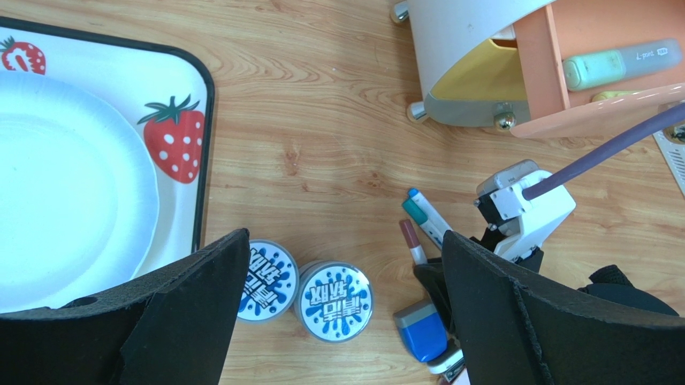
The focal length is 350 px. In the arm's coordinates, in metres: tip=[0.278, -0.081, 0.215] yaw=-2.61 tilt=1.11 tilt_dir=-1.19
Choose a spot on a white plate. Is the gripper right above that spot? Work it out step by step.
White plate: at (64, 184)
Going straight down, the gripper lands at: (288, 256)
Gap right in the image: about -0.191 m
Gap up in the image: about 0.056 m
Image right, in the arm's axes = (cos(yaw), sin(yaw)) = (cos(-2.61), sin(-2.61)) = (-0.862, -0.507)
Image up, in the arm's axes = (-sin(yaw), cos(yaw)) = (0.507, -0.862)
Move = gap right * image right + gap up * image up = -0.191 * (-0.862, -0.507) + 0.056 * (0.507, -0.862) = (0.193, 0.049) m
Goal = tip + move = (0.278, -0.081) + (0.193, 0.049) = (0.471, -0.032) m
Distance to move = sqrt(0.193^2 + 0.049^2) = 0.199 m
Lined up (within 0.02 m)? 0.199 >= 0.02, so no
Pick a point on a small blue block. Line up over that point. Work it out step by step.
Small blue block: at (420, 329)
Going straight down, the gripper lands at: (288, 256)
Gap right in the image: about 0.132 m
Gap up in the image: about -0.069 m
Image right, in the arm's axes = (cos(yaw), sin(yaw)) = (cos(-2.61), sin(-2.61)) = (-0.862, -0.507)
Image up, in the arm's axes = (-sin(yaw), cos(yaw)) = (0.507, -0.862)
Move = gap right * image right + gap up * image up = 0.132 * (-0.862, -0.507) + (-0.069) * (0.507, -0.862) = (-0.149, -0.007) m
Goal = tip + move = (0.278, -0.081) + (-0.149, -0.007) = (0.129, -0.088) m
Distance to move = sqrt((-0.149)^2 + (-0.007)^2) = 0.149 m
Lined up before moving (within 0.02 m)? 0.149 >= 0.02, so no
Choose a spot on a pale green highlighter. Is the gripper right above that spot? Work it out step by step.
Pale green highlighter: at (619, 60)
Going straight down, the gripper lands at: (288, 256)
Gap right in the image: about 0.191 m
Gap up in the image: about 0.126 m
Image right, in the arm's axes = (cos(yaw), sin(yaw)) = (cos(-2.61), sin(-2.61)) = (-0.862, -0.507)
Image up, in the arm's axes = (-sin(yaw), cos(yaw)) = (0.507, -0.862)
Move = gap right * image right + gap up * image up = 0.191 * (-0.862, -0.507) + 0.126 * (0.507, -0.862) = (-0.101, -0.205) m
Goal = tip + move = (0.278, -0.081) + (-0.101, -0.205) = (0.177, -0.286) m
Distance to move = sqrt((-0.101)^2 + (-0.205)^2) = 0.229 m
Lined up (within 0.02 m)? 0.229 >= 0.02, so no
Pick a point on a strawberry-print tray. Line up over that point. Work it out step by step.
Strawberry-print tray: at (189, 96)
Going straight down, the gripper lands at: (288, 256)
Gap right in the image: about -0.104 m
Gap up in the image: about 0.151 m
Image right, in the arm's axes = (cos(yaw), sin(yaw)) = (cos(-2.61), sin(-2.61)) = (-0.862, -0.507)
Image up, in the arm's axes = (-sin(yaw), cos(yaw)) = (0.507, -0.862)
Move = gap right * image right + gap up * image up = -0.104 * (-0.862, -0.507) + 0.151 * (0.507, -0.862) = (0.166, -0.077) m
Goal = tip + move = (0.278, -0.081) + (0.166, -0.077) = (0.444, -0.158) m
Distance to move = sqrt(0.166^2 + (-0.077)^2) = 0.183 m
Lined up before moving (within 0.02 m)? 0.183 >= 0.02, so no
